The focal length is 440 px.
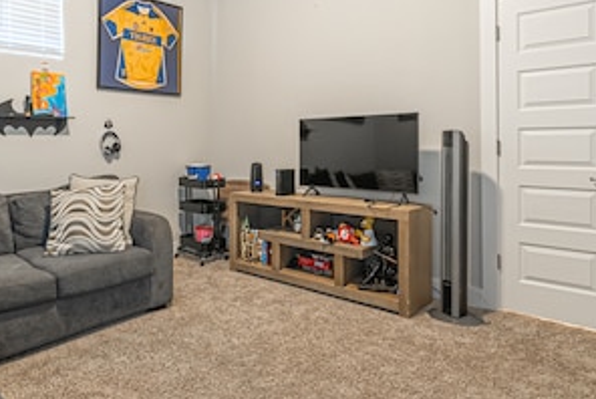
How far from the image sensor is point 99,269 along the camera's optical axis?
2.53m

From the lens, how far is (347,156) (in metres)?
3.62

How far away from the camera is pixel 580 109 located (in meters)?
2.99

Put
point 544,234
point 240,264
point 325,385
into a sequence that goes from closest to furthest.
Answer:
point 325,385 < point 544,234 < point 240,264

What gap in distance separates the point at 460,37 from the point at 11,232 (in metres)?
3.38

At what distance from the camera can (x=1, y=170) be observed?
295cm

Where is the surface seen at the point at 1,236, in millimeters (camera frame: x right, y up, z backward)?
(-1949, -237, -2604)

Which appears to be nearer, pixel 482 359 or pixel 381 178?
pixel 482 359

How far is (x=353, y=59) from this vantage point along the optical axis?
3.72m

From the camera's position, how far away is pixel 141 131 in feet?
12.9

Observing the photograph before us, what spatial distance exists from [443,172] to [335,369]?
1.44 meters

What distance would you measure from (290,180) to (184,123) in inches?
53.1

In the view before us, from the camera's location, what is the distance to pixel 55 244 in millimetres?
2641

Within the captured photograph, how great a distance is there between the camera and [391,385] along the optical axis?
7.58 ft

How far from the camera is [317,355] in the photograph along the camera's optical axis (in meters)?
2.55

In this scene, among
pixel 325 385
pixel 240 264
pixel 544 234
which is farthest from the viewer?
pixel 240 264

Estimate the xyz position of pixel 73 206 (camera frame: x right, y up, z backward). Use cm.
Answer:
(-154, -4, -276)

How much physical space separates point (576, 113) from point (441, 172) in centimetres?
83

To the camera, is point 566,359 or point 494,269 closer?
point 566,359

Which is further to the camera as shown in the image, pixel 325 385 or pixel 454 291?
pixel 454 291

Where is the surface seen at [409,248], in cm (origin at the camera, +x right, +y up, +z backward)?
(66, -28, -318)

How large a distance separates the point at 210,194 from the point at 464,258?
2.38m

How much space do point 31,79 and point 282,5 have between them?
2.36 meters
